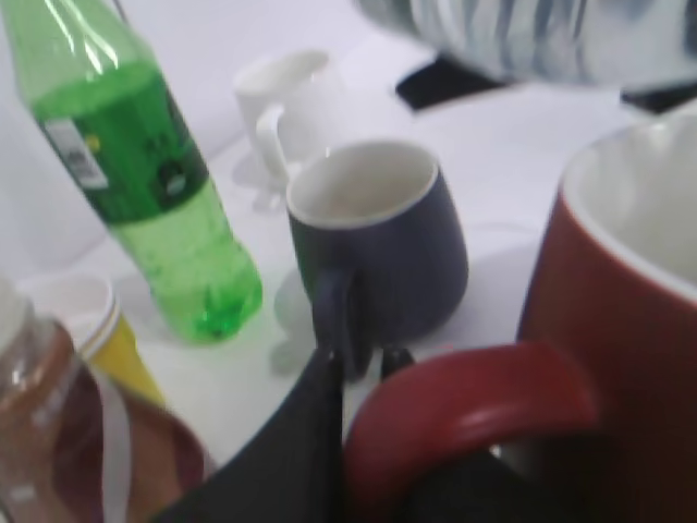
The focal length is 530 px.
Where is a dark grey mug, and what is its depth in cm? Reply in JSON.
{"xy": [376, 245], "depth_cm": 23.8}
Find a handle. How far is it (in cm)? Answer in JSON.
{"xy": [479, 398], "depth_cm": 6.7}
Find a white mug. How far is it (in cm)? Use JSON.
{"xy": [292, 104], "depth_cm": 38.9}
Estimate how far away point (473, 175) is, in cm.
39.2
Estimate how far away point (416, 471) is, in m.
0.070
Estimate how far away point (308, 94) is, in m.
0.391
